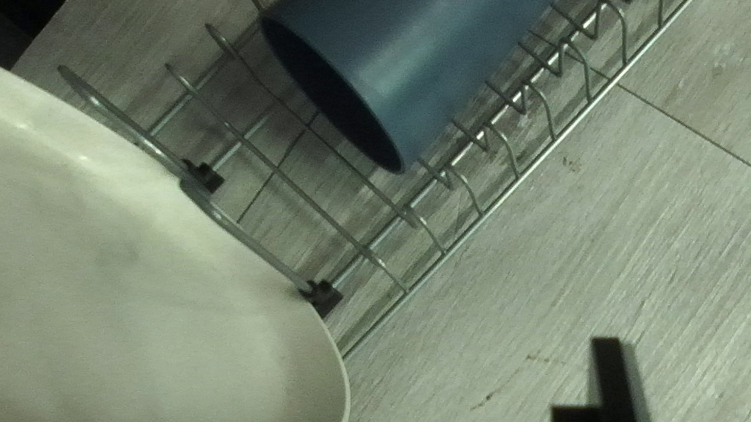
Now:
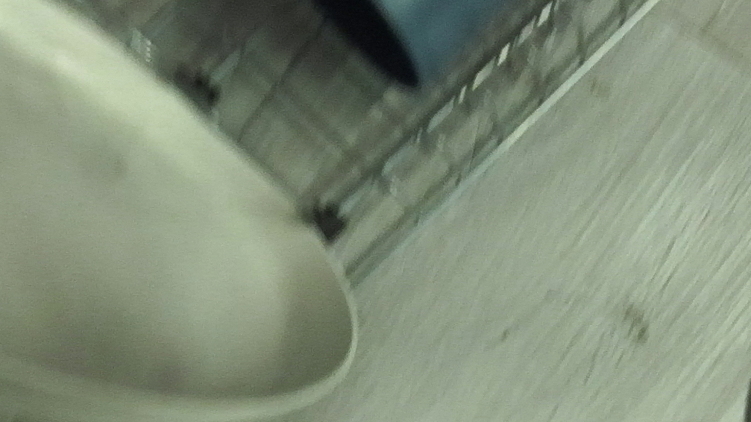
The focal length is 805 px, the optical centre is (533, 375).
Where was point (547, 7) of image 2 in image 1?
[520, 91]
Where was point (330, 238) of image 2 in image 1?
[324, 312]
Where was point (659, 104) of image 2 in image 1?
[625, 176]
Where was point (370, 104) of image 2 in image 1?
[360, 184]
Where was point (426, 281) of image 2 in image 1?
[415, 349]
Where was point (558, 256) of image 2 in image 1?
[537, 321]
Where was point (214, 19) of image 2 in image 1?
[211, 114]
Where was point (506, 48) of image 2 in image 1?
[484, 129]
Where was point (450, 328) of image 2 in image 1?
[438, 392]
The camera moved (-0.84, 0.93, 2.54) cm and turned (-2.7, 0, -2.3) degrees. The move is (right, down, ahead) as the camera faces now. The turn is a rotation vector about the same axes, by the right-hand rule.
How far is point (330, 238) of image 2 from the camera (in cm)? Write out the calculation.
In image 1: (324, 312)
Lens distortion: small
Without the rotation = (324, 312) rotated by (2.7, 0, 2.3) degrees = (326, 265)
Parallax in y = 265 - 238 = 27 px
Pixels from centre = 265 - 375 = -110 px
Depth = (focal length * move down - pixels from centre * move ahead) / parallax = (805 * 0.93 - (-110) * 2.54) / 27 = (748.65 - (-279.4)) / 27 = 1028.05 / 27 = 38.1 cm
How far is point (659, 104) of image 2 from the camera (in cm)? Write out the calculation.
In image 1: (625, 176)
Lens distortion: small
Without the rotation = (625, 176) rotated by (2.7, 0, 2.3) degrees = (635, 139)
Parallax in y = 139 - 104 = 35 px
Pixels from centre = 139 - 375 = -236 px
Depth = (focal length * move down - pixels from centre * move ahead) / parallax = (805 * 0.93 - (-236) * 2.54) / 35 = (748.65 - (-599.44)) / 35 = 1348.09 / 35 = 38.5 cm
